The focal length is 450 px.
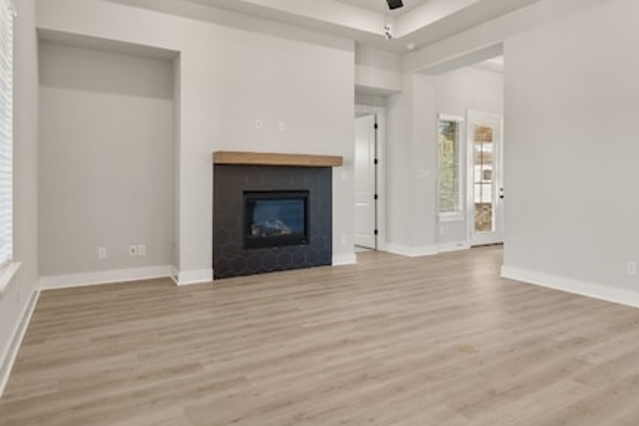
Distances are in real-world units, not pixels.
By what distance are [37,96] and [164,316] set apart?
260 cm

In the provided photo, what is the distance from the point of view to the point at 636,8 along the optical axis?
147 inches

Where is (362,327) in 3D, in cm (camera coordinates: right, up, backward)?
(34, -86, -347)

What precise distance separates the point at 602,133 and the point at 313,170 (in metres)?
3.33

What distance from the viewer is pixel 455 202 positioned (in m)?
7.39

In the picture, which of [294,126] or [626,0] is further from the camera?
[294,126]

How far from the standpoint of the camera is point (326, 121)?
598 cm

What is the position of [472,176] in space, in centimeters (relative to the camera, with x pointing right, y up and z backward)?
(266, 64, -758)

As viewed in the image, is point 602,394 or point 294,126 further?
point 294,126

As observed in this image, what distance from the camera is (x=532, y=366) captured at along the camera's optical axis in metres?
2.67

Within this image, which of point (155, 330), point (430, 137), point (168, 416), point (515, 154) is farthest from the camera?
point (430, 137)

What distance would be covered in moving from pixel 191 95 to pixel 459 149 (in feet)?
14.5

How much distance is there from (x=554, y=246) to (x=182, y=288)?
12.9 feet

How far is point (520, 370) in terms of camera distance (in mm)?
2613

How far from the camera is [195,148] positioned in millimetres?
5204

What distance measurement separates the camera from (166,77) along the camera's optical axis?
549 centimetres

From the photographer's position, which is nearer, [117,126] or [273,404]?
[273,404]

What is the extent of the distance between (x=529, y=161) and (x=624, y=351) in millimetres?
2546

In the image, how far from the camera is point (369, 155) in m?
7.48

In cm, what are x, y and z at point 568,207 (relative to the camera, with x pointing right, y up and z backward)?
(258, 6, -445)

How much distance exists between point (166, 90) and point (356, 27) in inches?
96.6

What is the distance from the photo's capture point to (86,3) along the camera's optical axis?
4.64 m

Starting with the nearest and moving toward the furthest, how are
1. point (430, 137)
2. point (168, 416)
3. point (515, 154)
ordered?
1. point (168, 416)
2. point (515, 154)
3. point (430, 137)
